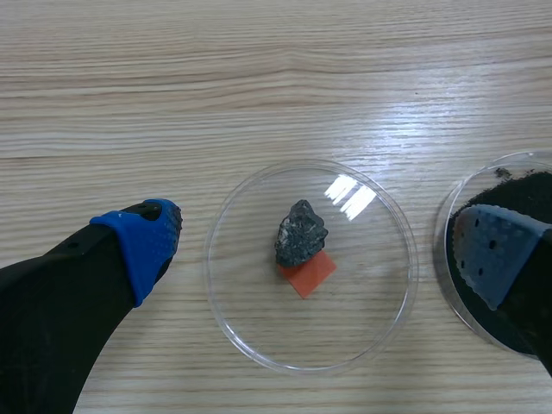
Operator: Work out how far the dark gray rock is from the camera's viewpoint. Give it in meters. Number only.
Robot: 0.140
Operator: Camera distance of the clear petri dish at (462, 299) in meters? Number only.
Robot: 0.148
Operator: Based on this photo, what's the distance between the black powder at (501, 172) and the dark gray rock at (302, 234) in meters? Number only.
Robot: 0.104
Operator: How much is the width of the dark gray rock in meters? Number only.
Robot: 0.024
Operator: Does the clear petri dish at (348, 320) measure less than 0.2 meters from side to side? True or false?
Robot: True
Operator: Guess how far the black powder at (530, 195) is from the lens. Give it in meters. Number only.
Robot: 0.158
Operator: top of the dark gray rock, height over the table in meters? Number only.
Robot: 0.018
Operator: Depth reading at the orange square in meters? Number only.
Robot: 0.153
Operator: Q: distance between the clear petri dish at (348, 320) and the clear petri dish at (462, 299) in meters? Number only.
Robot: 0.051
